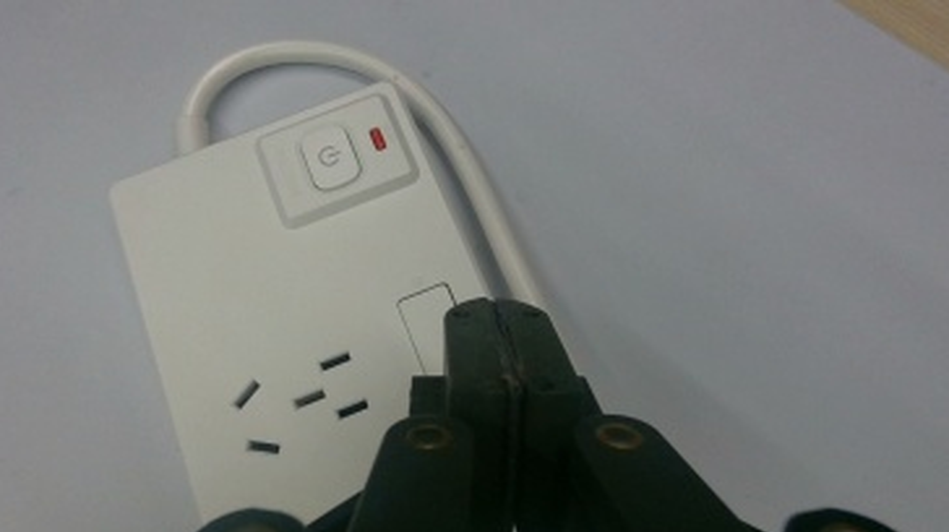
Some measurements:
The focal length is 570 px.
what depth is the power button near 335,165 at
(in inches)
I'd estimate 5.9 in.
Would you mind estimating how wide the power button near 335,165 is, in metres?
Maybe 0.012 m.
